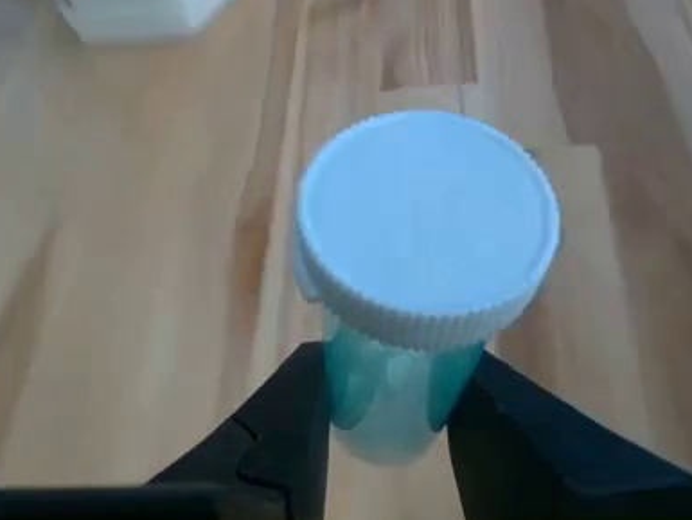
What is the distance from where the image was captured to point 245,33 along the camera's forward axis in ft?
1.013

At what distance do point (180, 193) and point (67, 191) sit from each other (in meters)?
0.060

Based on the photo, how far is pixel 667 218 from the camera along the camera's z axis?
21.4 cm

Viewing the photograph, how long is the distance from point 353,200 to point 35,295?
230mm

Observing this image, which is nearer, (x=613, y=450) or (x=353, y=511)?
(x=613, y=450)

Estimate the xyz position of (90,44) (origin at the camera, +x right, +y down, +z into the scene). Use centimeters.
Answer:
(-14.6, -12.3, 32.9)

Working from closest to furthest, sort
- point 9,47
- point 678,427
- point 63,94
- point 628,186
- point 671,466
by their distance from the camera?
point 671,466, point 678,427, point 628,186, point 63,94, point 9,47

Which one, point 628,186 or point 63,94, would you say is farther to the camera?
point 63,94

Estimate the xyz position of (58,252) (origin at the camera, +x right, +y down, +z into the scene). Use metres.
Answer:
(-0.129, -0.003, 0.257)

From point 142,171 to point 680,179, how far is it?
227 millimetres

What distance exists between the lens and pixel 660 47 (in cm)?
25.4

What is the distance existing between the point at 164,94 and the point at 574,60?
197mm

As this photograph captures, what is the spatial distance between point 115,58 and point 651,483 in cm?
33.2

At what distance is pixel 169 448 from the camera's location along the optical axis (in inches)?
8.02

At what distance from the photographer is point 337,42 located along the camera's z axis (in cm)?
29.3

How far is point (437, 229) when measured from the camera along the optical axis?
0.061 m

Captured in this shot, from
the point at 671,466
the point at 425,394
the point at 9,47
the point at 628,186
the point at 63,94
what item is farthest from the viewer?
the point at 9,47

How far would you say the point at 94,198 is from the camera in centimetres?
26.9

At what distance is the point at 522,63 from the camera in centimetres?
26.3

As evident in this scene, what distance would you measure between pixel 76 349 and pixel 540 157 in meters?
0.202

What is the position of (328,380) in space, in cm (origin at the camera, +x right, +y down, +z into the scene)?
(-0.3, 1.8, 8.9)

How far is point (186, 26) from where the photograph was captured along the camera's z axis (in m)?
0.311

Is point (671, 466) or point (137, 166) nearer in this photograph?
point (671, 466)
